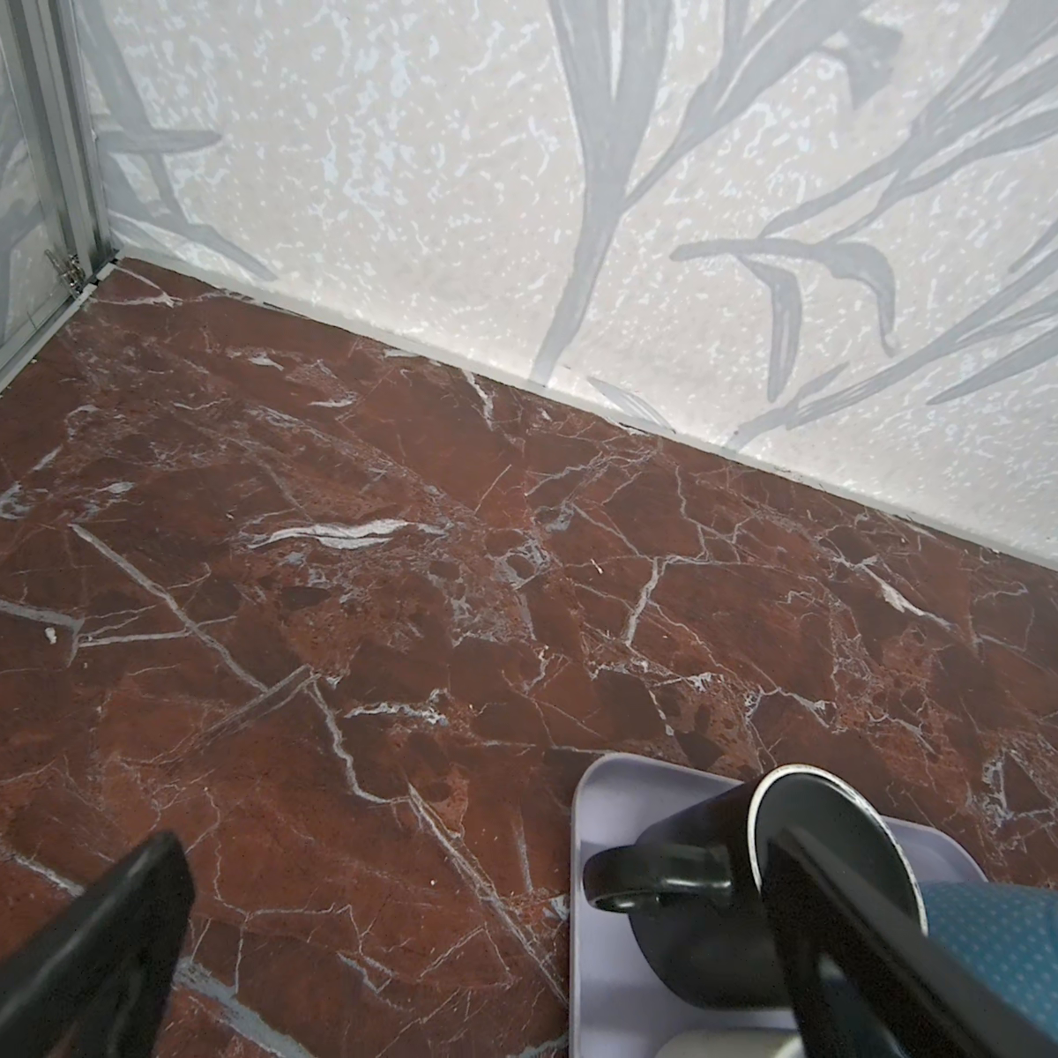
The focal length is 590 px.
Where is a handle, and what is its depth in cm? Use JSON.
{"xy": [629, 875], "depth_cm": 23.6}
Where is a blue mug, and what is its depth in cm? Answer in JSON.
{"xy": [1053, 949], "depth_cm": 24.2}
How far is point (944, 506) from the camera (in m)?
0.615
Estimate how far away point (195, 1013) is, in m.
0.231
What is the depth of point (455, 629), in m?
0.361
